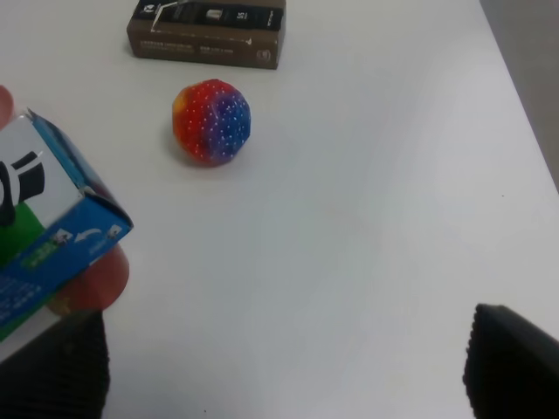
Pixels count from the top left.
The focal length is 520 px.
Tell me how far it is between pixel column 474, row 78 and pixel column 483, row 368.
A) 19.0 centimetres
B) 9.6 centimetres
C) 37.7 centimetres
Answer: C
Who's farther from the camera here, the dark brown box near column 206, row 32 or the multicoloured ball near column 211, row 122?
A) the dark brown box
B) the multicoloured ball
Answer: A
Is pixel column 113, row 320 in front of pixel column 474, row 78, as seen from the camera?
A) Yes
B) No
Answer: A
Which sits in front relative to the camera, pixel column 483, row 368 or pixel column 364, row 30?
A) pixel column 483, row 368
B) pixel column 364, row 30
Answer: A
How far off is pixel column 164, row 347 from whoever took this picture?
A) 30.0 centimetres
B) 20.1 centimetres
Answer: A
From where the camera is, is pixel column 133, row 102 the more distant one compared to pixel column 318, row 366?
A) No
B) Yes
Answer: B
